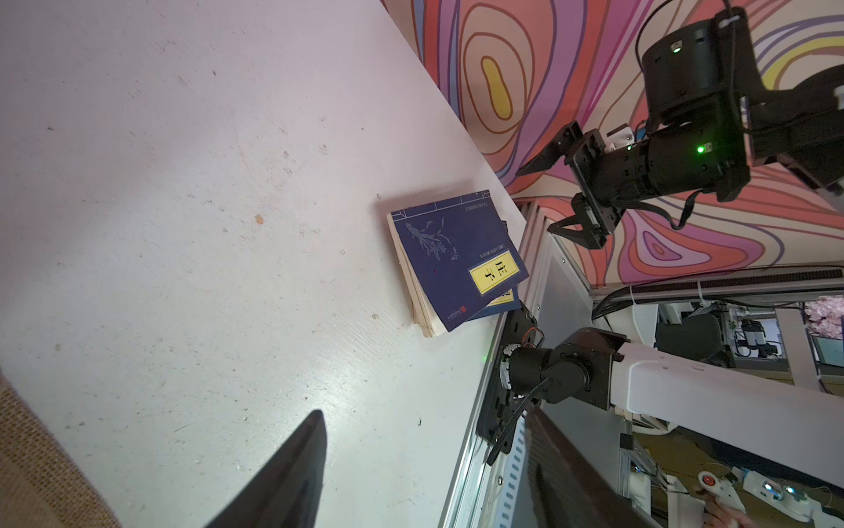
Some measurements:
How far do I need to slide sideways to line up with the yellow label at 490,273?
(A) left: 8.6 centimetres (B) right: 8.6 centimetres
B

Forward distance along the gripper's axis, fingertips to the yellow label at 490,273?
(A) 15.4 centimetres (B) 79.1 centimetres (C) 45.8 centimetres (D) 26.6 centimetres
D

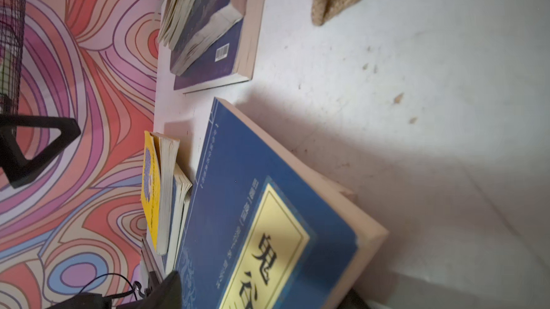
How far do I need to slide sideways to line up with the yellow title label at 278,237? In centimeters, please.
right: 0.9 centimetres

